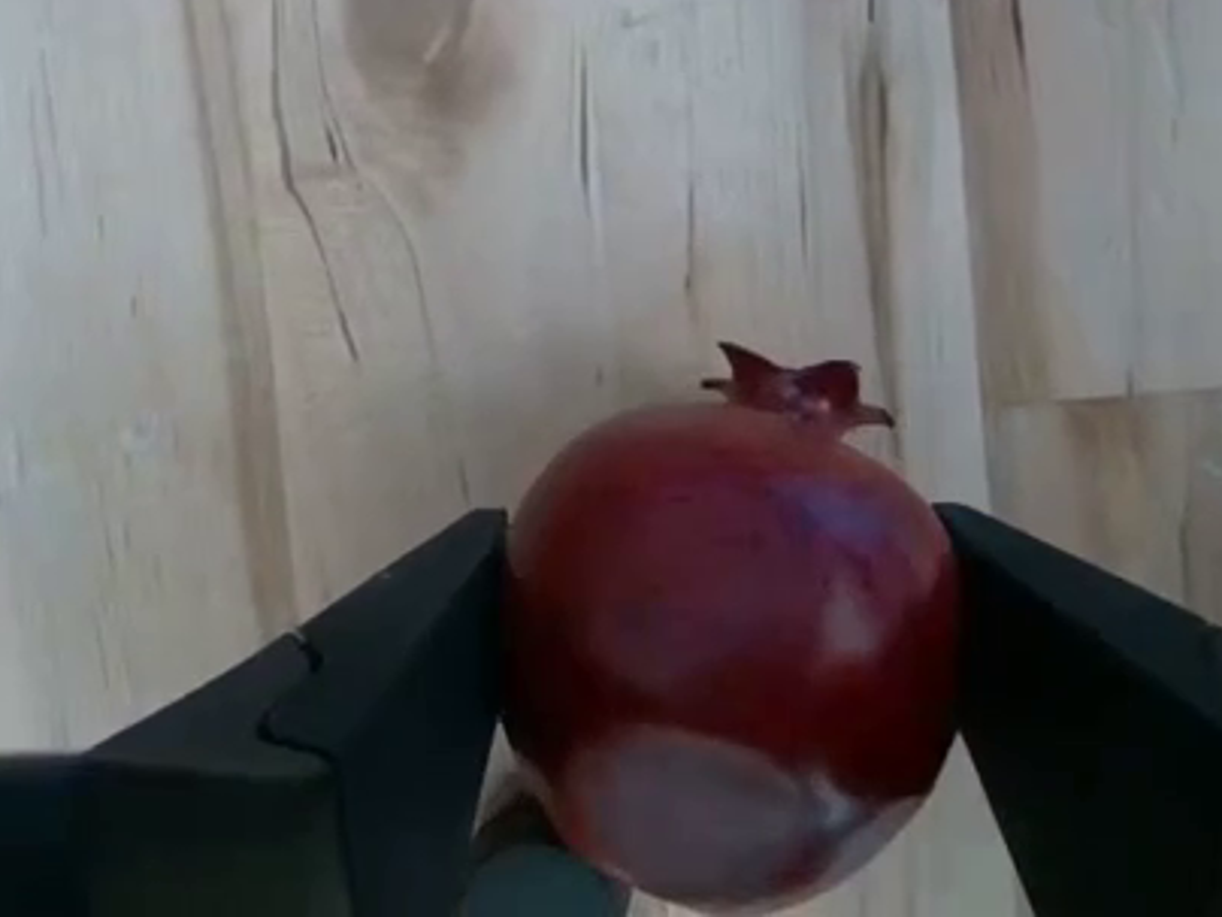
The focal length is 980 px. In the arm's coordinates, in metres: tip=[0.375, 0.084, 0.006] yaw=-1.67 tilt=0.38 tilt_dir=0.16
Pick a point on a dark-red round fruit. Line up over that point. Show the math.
Dark-red round fruit: at (733, 631)
Where the gripper would land: (733, 540)
Offset right in the image ≈ 0.000 m
Offset up in the image ≈ -0.002 m
Image right, in the arm's axes = (cos(yaw), sin(yaw)) = (cos(-1.67), sin(-1.67)) = (-0.099, -0.995)
Image up, in the arm's axes = (-sin(yaw), cos(yaw)) = (0.995, -0.099)
Move = offset right × image right + offset up × image up = 0.000 × (-0.099, -0.995) + (-0.002) × (0.995, -0.099) = (-0.002, 0.000) m
Goal = tip + move = (0.375, 0.084) + (-0.002, 0.000) = (0.373, 0.084) m
Distance to move = √((-0.002)² + 0.000²) = 0.002 m
Already lined up (within 0.02 m)? 0.002 < 0.02, so yes
